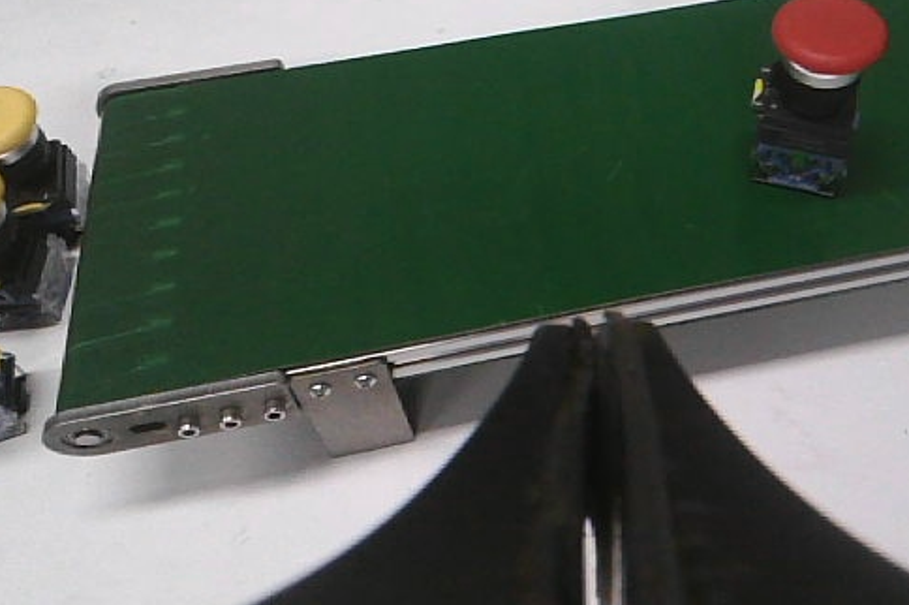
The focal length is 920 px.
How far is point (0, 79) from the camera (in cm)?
49.7
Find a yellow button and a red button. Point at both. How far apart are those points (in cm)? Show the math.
Yellow button: at (14, 109), depth ≈ 38.5 cm
Red button: at (831, 34), depth ≈ 31.7 cm
Offset across the image ≈ 32.3 cm
Depth offset = 38.5 - 31.7 = 6.8 cm
Distance = √(offset across the image² + depth offset²) = √(32.3² + 6.8²) = 33.0 cm
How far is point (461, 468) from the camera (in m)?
0.082
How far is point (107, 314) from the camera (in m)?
0.329
